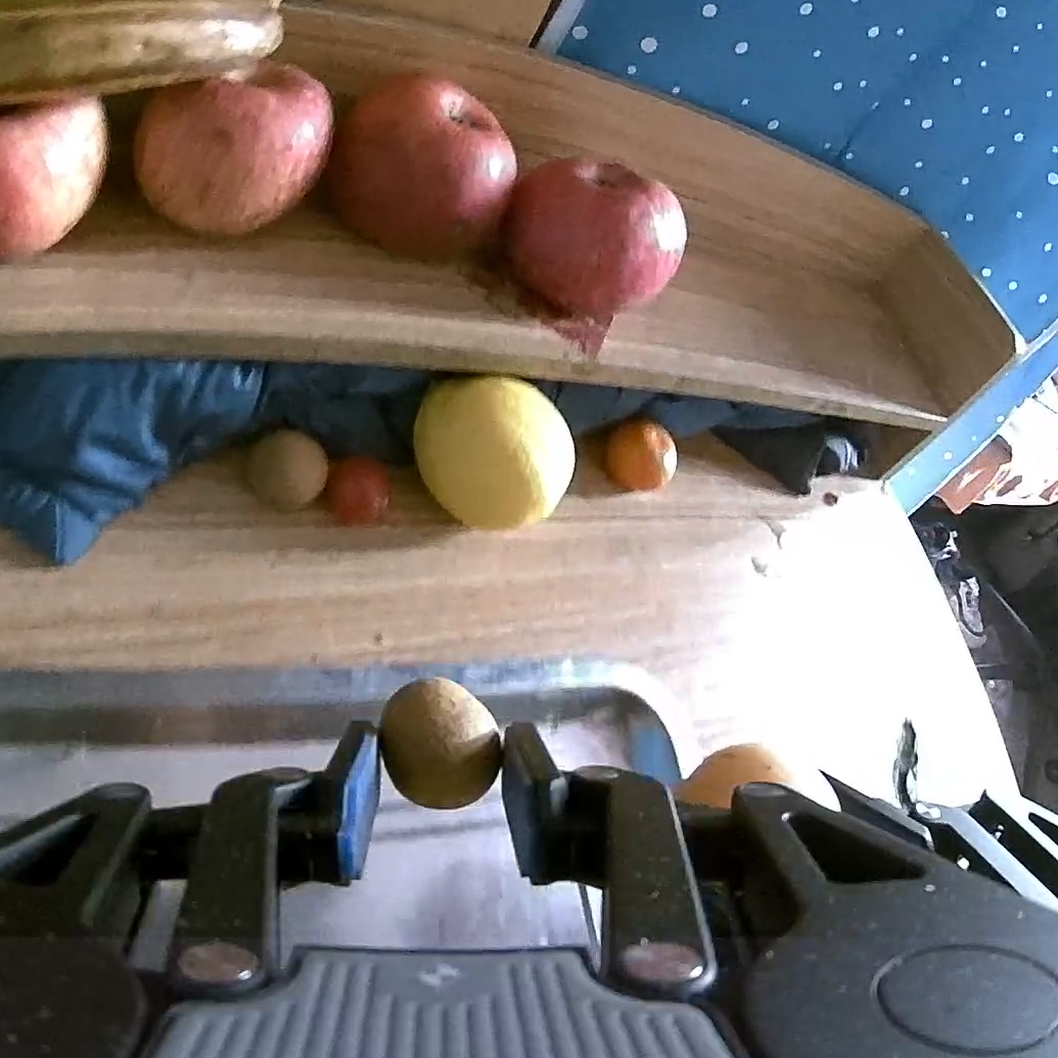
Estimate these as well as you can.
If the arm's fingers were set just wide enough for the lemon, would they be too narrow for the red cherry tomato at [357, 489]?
no
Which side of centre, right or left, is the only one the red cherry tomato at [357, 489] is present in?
left
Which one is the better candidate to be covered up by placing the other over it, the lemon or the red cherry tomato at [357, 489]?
the red cherry tomato
